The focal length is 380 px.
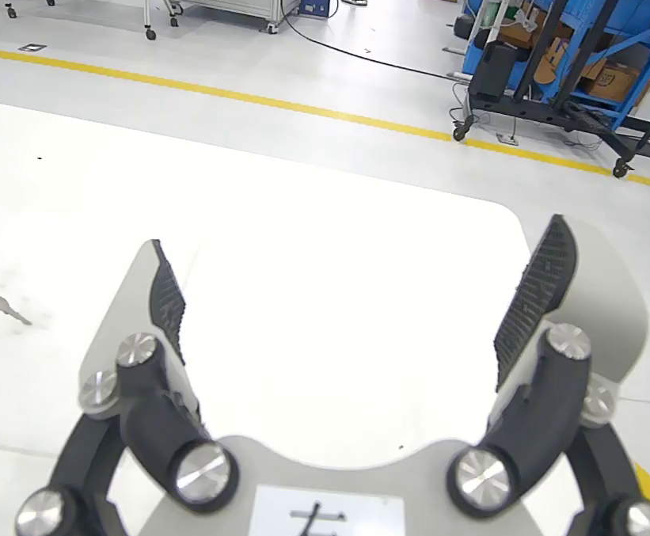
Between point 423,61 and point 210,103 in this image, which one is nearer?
point 210,103

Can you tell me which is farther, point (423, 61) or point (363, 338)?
point (423, 61)

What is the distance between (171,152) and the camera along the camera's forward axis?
440mm

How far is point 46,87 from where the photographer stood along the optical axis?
5.916ft

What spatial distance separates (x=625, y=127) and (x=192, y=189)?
2.800 metres

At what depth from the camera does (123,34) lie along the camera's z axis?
232.8 cm

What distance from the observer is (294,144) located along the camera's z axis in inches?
68.74

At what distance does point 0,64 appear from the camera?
1902 mm

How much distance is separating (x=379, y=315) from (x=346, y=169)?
1396 mm

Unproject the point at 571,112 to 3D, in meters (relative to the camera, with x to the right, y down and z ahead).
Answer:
(1.402, -0.880, 2.025)

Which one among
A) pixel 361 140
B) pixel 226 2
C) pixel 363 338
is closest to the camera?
pixel 363 338

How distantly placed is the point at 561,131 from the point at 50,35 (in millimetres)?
3259

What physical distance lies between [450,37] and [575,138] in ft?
5.919

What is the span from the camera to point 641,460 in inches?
36.70

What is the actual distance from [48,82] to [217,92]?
2.912 feet

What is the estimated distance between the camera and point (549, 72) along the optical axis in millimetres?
2182

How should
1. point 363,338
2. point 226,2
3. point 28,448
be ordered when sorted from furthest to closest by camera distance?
1. point 226,2
2. point 363,338
3. point 28,448

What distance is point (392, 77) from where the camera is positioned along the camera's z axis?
239.6cm

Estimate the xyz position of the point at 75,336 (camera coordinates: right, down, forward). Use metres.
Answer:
(-0.188, 0.051, 0.288)

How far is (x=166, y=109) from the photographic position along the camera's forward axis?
1.807m

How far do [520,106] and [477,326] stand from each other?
2.169 meters

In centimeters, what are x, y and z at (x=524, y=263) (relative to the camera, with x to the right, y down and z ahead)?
(21.3, -0.6, 40.5)

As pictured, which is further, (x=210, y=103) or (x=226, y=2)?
(x=226, y=2)
